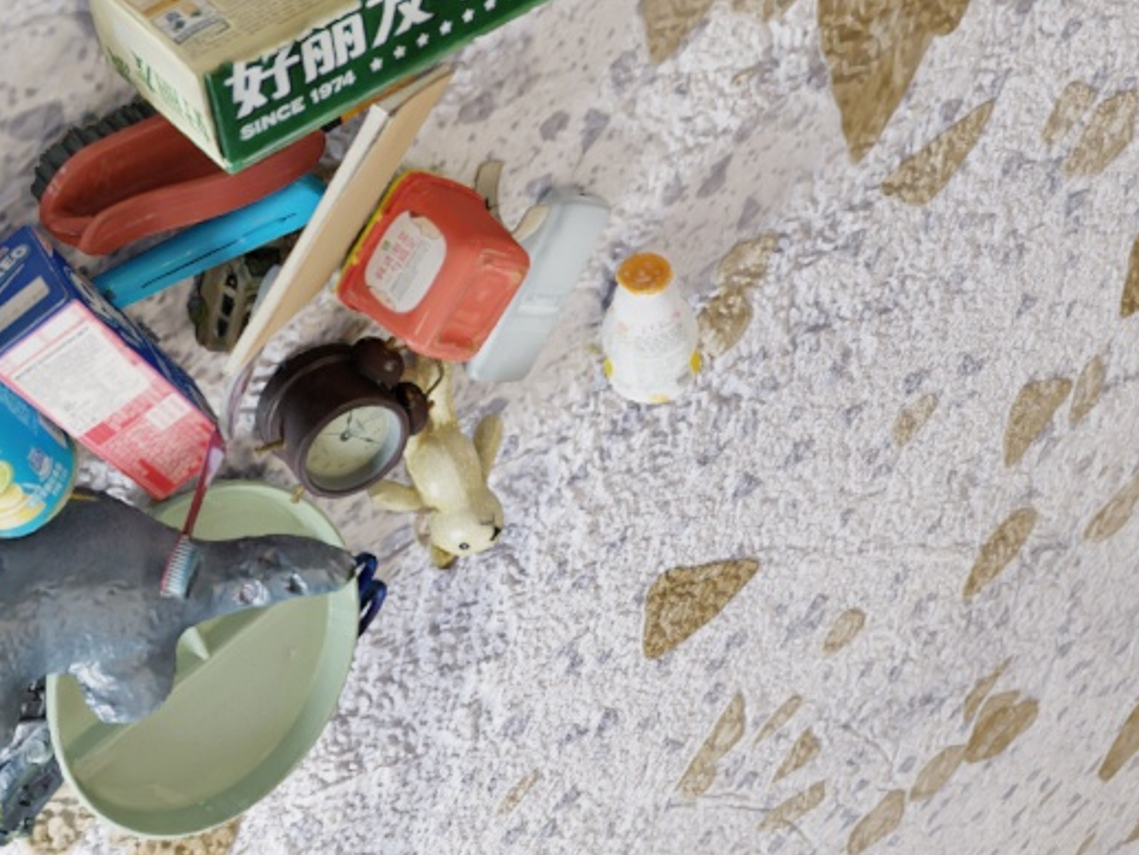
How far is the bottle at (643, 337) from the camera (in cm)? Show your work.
Opposite edges: (648, 251), (648, 403)
Actual span parallel to the image plane ≈ 10.1 cm
Span in pixels = 403 - 251 = 152 px
Focal length ≈ 2020 px
Distance = focal length * actual span / span in pixels = 2020 * 10.1 / 152 = 134.2 cm
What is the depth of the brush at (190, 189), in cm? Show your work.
Opposite edges: (44, 231), (323, 134)
Actual span parallel to the image plane ≈ 14.5 cm
Span in pixels = sqrt((323 - 44)^2 + (231 - 134)^2) = 295 px
Distance = focal length * actual span / span in pixels = 2020 * 14.5 / 295 = 99.3 cm
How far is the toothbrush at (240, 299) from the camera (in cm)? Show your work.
Opposite edges: (253, 250), (160, 593)
Actual span parallel to the image plane ≈ 18.8 cm
Span in pixels = sqrt((253 - 160)^2 + (593 - 250)^2) = 355 px
Distance = focal length * actual span / span in pixels = 2020 * 18.8 / 355 = 107.0 cm
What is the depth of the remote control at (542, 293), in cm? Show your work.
Opposite edges: (582, 191), (485, 384)
Actual span parallel to the image plane ≈ 13.6 cm
Span in pixels = sqrt((582 - 485)^2 + (384 - 191)^2) = 216 px
Distance = focal length * actual span / span in pixels = 2020 * 13.6 / 216 = 127.2 cm
